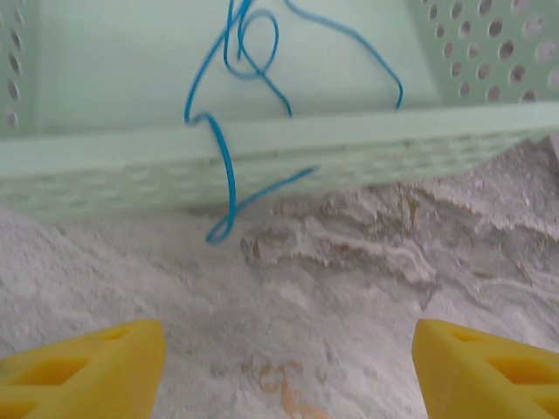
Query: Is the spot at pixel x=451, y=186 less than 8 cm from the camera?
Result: No.
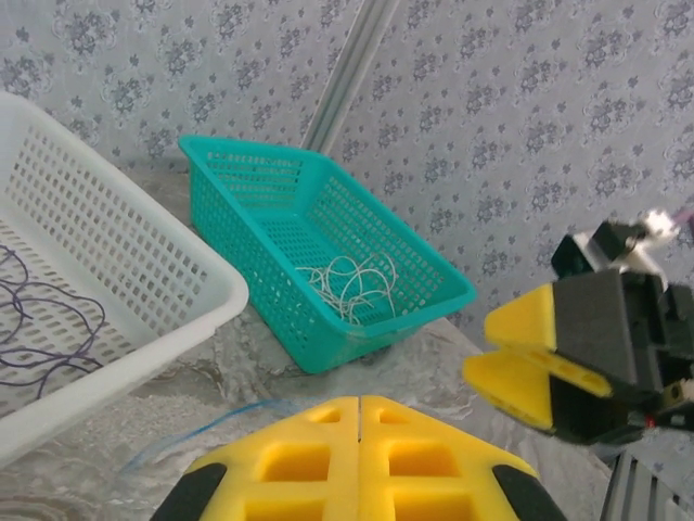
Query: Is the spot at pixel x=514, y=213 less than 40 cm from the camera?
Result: No.
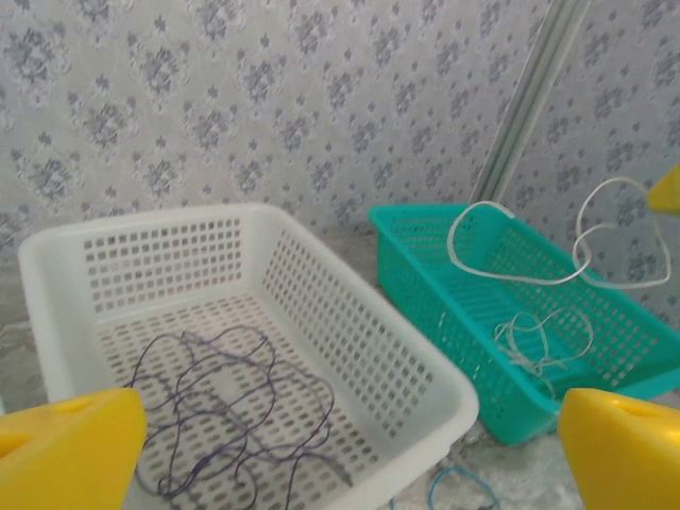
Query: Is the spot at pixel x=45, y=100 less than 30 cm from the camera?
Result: No.
